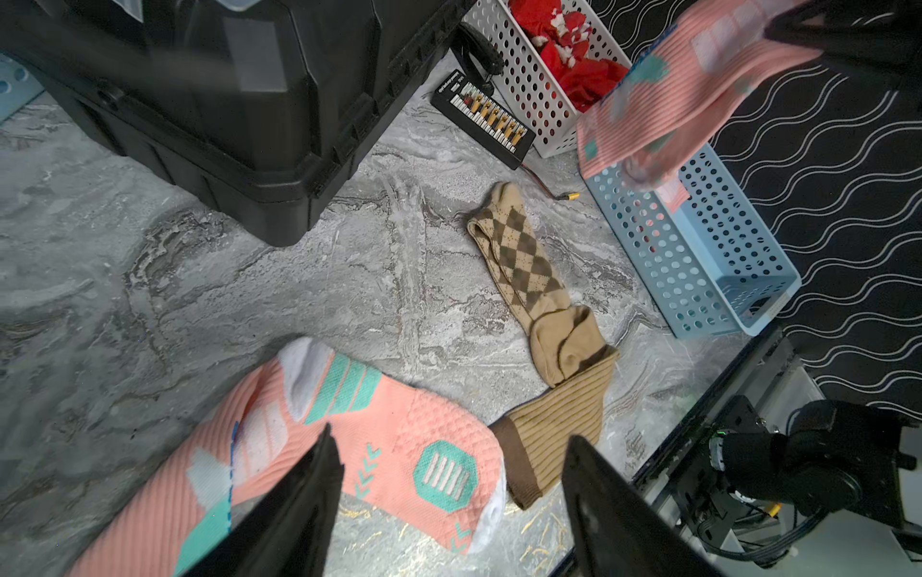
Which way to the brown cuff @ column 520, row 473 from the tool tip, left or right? right
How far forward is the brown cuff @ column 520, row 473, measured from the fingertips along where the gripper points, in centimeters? around 12.0 cm
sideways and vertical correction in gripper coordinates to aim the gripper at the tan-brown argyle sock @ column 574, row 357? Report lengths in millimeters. right: 132 mm; down: 149 mm
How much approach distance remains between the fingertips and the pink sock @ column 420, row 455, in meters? around 0.102 m
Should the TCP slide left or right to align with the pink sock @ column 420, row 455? left
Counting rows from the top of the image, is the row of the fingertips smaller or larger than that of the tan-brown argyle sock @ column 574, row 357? larger
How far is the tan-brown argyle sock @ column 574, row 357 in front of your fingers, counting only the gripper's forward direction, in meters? around 0.214 m
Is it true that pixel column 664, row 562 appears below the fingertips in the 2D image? yes
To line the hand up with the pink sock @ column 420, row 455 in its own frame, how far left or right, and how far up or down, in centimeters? left: 2.6 cm; down: 14.4 cm
